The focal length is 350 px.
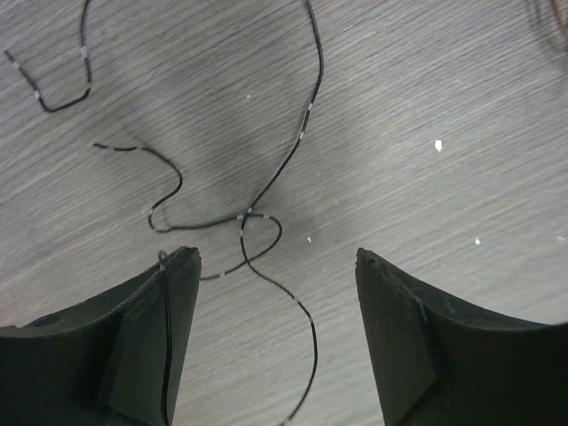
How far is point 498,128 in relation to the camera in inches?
6.72

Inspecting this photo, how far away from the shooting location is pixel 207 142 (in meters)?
0.16

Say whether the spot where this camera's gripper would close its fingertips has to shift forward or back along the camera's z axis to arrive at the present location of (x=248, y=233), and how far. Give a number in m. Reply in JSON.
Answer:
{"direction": "forward", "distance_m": 0.032}

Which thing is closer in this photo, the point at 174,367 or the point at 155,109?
the point at 174,367

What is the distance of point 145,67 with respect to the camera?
150 mm

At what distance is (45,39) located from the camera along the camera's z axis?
0.14 metres

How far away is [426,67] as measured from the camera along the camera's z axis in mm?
158

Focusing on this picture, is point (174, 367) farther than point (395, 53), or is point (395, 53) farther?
point (395, 53)

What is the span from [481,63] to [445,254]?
98 millimetres

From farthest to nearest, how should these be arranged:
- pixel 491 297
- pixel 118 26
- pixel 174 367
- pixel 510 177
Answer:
1. pixel 491 297
2. pixel 510 177
3. pixel 118 26
4. pixel 174 367

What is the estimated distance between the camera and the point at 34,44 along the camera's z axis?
5.69 inches

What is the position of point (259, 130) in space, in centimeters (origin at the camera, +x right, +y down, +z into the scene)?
(-1.2, -3.9, 16.3)

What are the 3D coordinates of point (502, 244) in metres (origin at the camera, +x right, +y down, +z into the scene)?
(0.122, 0.017, 0.194)

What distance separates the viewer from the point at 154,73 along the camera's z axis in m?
0.15

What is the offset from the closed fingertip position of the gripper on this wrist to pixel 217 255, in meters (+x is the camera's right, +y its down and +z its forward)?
(-0.032, 0.003, 0.035)

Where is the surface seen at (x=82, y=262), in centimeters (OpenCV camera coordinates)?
(-10.5, 2.5, 18.1)

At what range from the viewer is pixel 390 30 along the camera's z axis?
15.2cm

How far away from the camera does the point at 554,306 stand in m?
0.21

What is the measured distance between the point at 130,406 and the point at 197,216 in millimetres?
106

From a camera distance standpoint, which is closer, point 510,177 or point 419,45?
point 419,45

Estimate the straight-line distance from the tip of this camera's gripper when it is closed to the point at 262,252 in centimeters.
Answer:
3.7

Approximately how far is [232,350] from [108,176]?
0.12 metres

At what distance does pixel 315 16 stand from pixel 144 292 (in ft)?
0.42

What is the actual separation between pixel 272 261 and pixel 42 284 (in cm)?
12.3

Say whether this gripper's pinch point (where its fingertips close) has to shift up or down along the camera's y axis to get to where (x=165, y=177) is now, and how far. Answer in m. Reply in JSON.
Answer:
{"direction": "up", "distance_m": 0.036}

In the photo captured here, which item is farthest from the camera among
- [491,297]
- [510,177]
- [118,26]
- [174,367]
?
[491,297]

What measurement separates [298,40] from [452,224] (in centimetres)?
12.2
